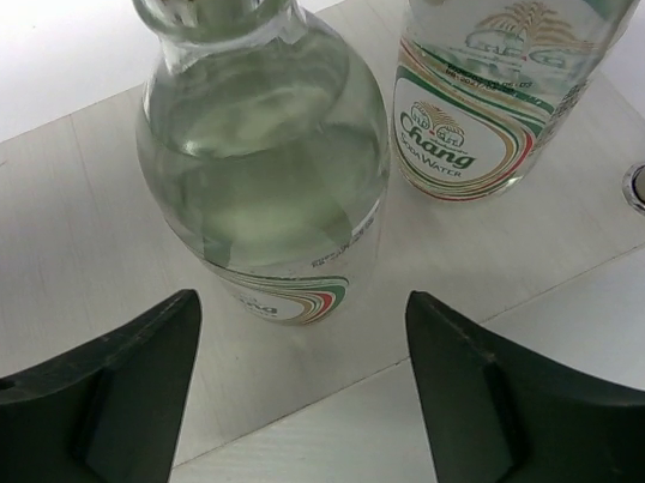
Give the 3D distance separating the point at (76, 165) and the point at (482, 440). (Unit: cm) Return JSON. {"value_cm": 23.5}
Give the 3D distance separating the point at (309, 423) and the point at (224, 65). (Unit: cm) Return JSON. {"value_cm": 20.1}
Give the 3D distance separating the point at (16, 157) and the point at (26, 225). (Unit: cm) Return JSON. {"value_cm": 4.6}
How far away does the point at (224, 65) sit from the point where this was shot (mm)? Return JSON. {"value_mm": 96}
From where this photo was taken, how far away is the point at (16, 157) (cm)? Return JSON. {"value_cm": 24.8}
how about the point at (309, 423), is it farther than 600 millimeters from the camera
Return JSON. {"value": false}
